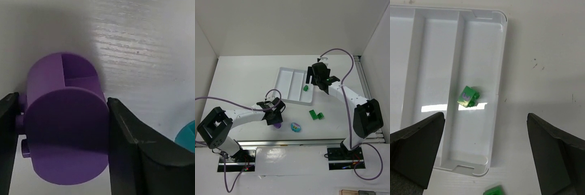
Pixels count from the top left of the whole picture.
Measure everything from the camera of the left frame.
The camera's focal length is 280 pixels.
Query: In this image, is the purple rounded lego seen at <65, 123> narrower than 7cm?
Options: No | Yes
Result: Yes
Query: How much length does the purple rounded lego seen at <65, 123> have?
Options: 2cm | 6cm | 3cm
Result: 6cm
